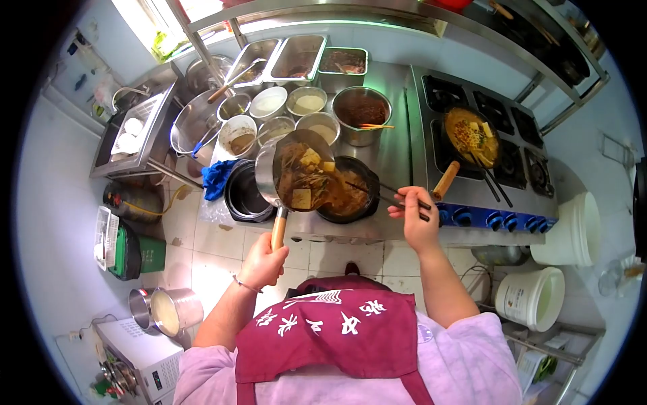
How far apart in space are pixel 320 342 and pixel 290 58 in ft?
3.034

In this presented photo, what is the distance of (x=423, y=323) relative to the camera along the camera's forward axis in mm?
231

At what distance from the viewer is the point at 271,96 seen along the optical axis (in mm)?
671

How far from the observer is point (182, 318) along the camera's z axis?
108.5cm

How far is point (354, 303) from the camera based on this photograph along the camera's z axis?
263 mm

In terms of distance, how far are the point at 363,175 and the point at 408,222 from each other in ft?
0.928

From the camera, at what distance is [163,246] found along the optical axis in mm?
1524

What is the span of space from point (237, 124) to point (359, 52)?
22.31 inches

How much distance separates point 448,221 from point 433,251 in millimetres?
297

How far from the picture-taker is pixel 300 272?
4.622 ft

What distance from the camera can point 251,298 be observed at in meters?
0.319

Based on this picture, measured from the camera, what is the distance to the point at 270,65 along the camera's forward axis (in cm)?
61.1

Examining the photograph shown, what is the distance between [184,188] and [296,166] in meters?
1.736

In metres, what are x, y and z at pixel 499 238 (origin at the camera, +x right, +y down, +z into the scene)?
(0.697, 0.113, 0.670)

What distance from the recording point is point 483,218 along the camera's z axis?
0.544 meters

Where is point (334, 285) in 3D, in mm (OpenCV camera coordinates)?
(-2, 163, 437)

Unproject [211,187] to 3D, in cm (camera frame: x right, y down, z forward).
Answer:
(-43.2, -8.3, 63.1)
